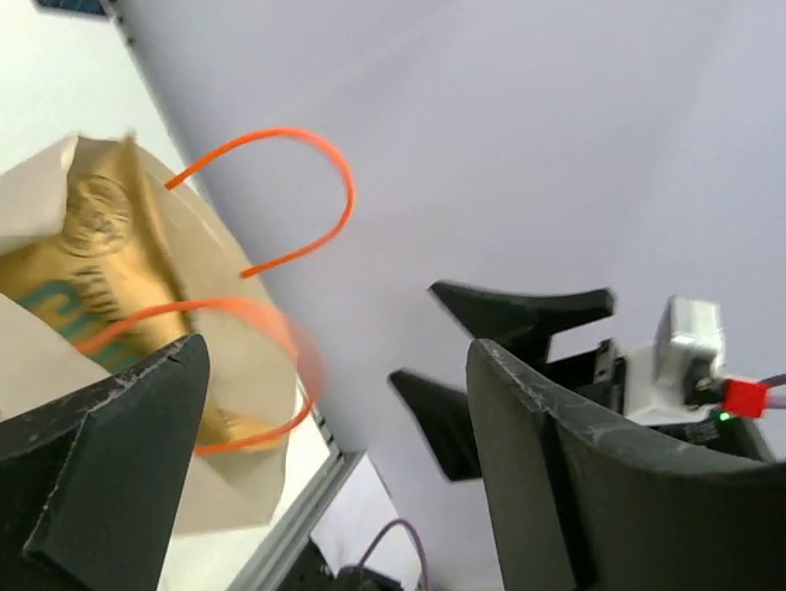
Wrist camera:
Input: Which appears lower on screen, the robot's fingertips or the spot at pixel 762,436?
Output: In the photo, the spot at pixel 762,436 appears lower than the robot's fingertips.
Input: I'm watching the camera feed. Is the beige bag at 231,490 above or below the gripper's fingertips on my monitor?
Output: In the frame, the beige bag at 231,490 is below the gripper's fingertips.
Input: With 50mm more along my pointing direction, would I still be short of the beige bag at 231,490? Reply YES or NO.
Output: NO
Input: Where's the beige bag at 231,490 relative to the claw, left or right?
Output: Left for the beige bag at 231,490.
